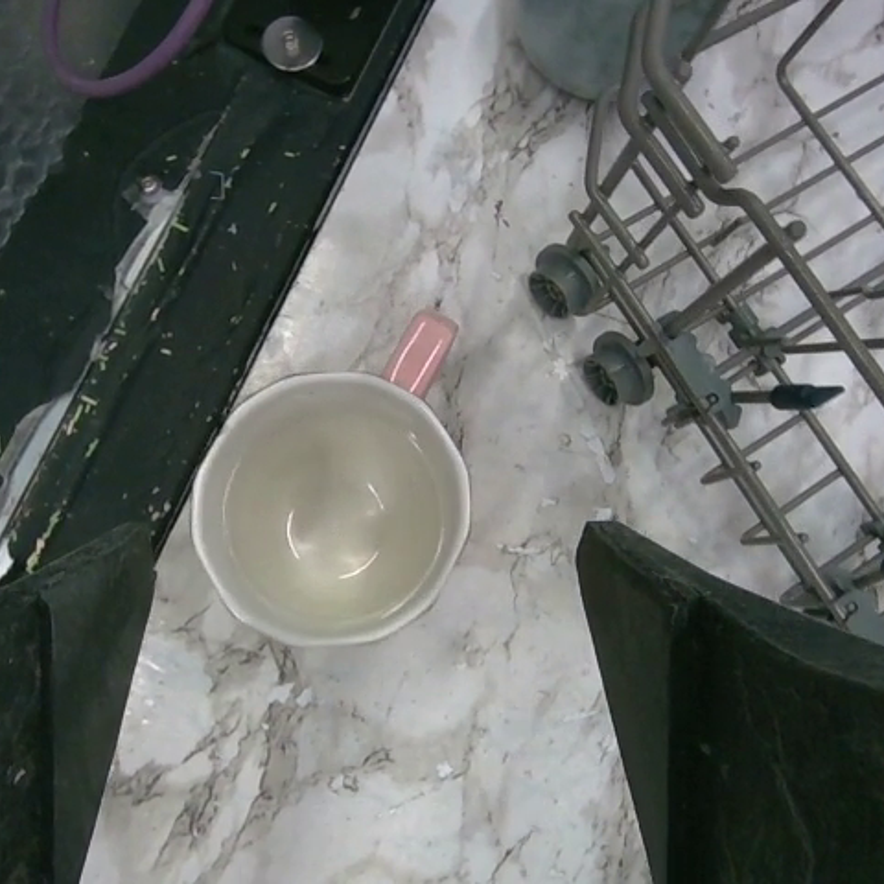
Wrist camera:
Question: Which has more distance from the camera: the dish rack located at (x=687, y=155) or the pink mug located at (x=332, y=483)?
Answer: The pink mug

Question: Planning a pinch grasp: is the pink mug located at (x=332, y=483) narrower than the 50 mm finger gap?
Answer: No

